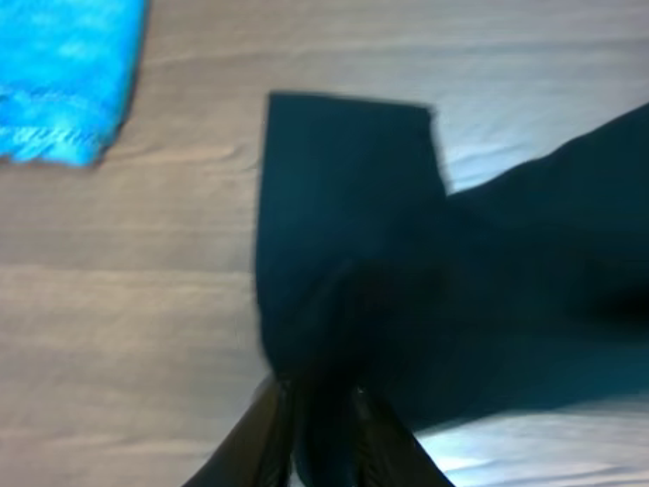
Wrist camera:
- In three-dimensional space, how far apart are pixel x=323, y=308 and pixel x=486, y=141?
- 0.212 m
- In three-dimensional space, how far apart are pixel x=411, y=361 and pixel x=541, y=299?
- 0.124 m
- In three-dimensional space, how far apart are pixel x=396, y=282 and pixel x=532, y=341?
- 0.126 m
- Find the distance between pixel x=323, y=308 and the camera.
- 0.414 m
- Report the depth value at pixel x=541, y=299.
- 0.394 m
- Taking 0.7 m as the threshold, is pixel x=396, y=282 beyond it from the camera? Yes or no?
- no
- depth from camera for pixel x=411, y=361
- 0.401 m
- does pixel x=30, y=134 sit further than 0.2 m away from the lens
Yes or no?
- yes
